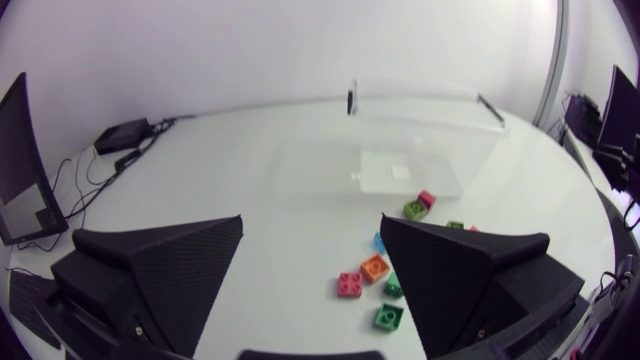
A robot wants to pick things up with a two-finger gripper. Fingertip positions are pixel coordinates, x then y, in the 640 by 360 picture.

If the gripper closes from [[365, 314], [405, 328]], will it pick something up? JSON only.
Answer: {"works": true}

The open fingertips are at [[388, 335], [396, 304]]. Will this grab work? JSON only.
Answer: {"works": true}

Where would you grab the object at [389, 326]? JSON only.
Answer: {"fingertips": [[368, 313], [405, 323]]}

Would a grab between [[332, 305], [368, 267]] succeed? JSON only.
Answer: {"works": false, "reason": "blocked"}

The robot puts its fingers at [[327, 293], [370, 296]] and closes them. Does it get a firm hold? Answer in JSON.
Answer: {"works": true}

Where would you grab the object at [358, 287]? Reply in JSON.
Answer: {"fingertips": [[349, 262], [351, 312]]}

